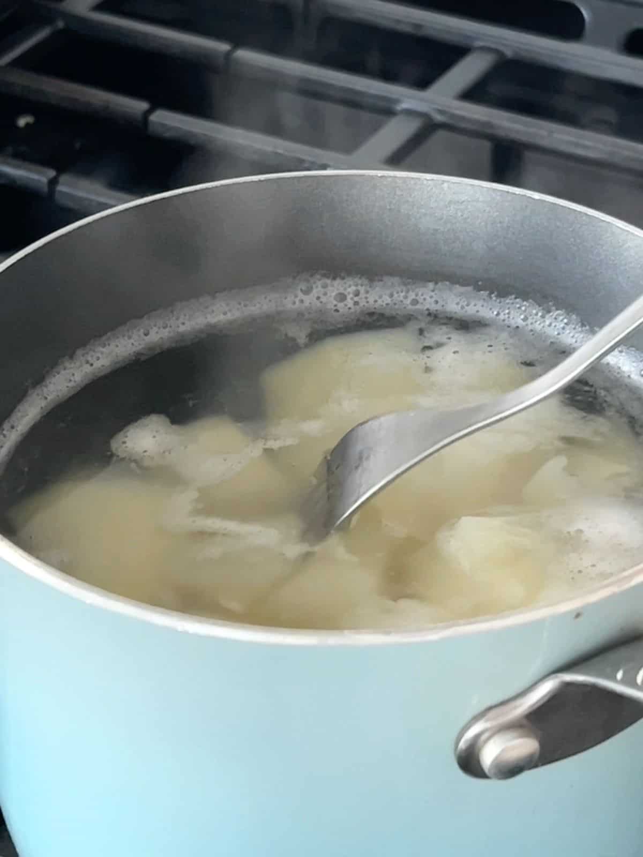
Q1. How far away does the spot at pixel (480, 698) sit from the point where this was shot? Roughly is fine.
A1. Along the camera's viewing axis, the spot at pixel (480, 698) is 16 inches out.

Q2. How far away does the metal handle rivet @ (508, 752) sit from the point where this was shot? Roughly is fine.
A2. Along the camera's viewing axis, the metal handle rivet @ (508, 752) is 16 inches out.

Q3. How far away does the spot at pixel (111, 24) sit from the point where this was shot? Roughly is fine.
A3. Along the camera's viewing axis, the spot at pixel (111, 24) is 26 inches out.

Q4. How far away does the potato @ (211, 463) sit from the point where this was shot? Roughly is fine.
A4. Along the camera's viewing axis, the potato @ (211, 463) is 20 inches out.

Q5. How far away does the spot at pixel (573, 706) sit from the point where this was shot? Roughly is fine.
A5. Along the camera's viewing axis, the spot at pixel (573, 706) is 16 inches out.

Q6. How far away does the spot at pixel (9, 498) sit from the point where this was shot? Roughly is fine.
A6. Along the camera's viewing axis, the spot at pixel (9, 498) is 20 inches out.

